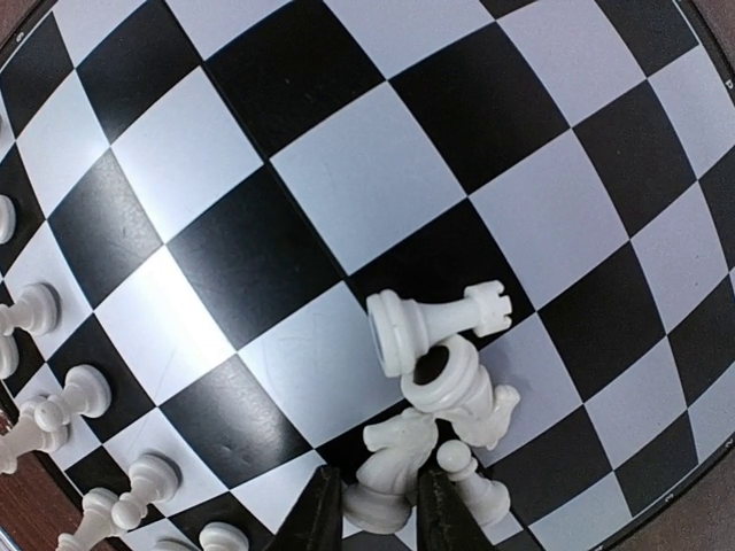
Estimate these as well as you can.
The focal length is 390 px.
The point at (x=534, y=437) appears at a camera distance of 9.1 centimeters.
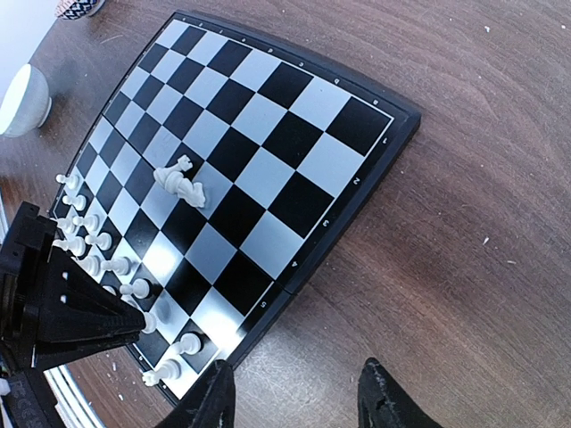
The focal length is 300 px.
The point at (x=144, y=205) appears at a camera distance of 22.9 centimeters.
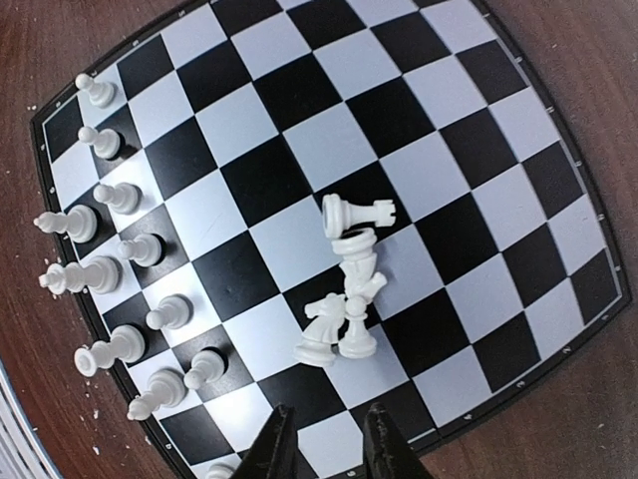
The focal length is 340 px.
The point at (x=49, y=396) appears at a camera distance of 16.7 centimeters.
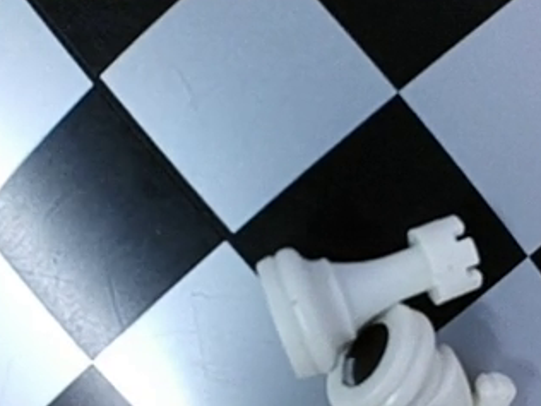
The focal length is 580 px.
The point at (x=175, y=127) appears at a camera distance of 8.5 centimeters.
